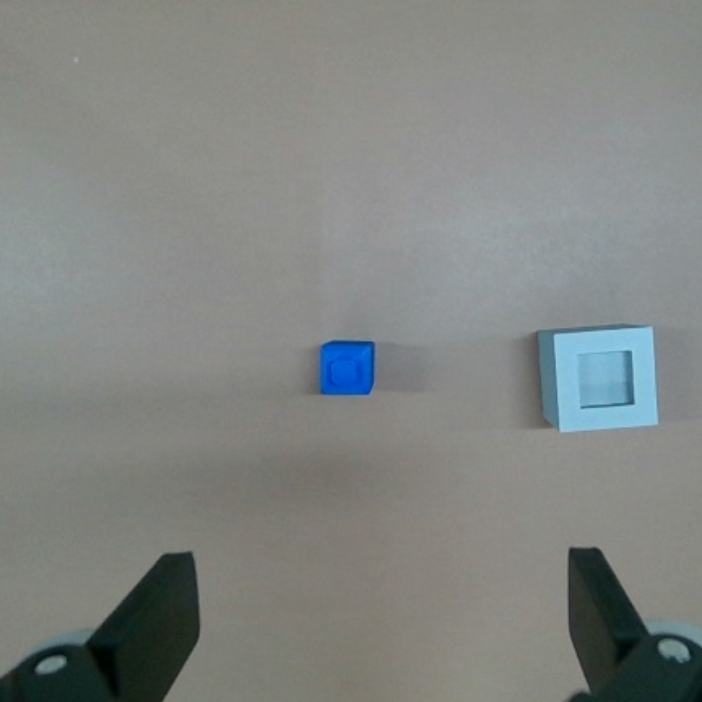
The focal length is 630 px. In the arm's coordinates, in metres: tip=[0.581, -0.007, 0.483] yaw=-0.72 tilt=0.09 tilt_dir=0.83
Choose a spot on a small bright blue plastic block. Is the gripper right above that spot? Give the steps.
Small bright blue plastic block: at (346, 361)
Where the gripper would land: (421, 362)
Gap right in the picture ≈ -0.065 m
Gap up in the picture ≈ 0.009 m
Picture right, in the arm's axes = (cos(yaw), sin(yaw)) = (cos(-0.72), sin(-0.72)) = (0.752, -0.659)
Picture up, in the arm's axes = (-sin(yaw), cos(yaw)) = (0.659, 0.752)
Move = gap right · picture right + gap up · picture up = -0.065 · (0.752, -0.659) + 0.009 · (0.659, 0.752) = (-0.043, 0.050) m
Goal = tip + move = (0.581, -0.007) + (-0.043, 0.050) = (0.538, 0.043) m
Distance to move = √((-0.043)² + 0.050²) = 0.066 m
Lined up (within 0.02 m)? 0.066 ≥ 0.02, so no
